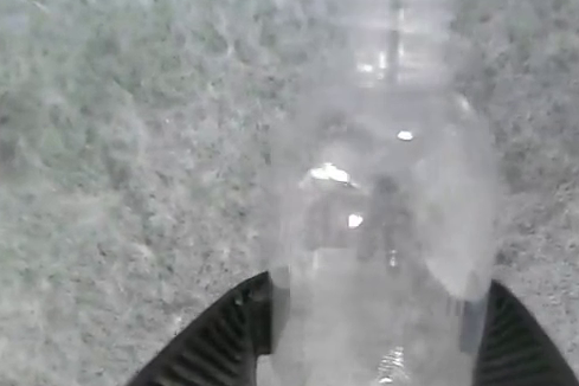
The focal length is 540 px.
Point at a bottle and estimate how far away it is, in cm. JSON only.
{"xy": [385, 179], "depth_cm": 12.0}
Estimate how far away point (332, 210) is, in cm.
12.3
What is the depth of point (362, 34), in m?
0.115
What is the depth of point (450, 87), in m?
0.119
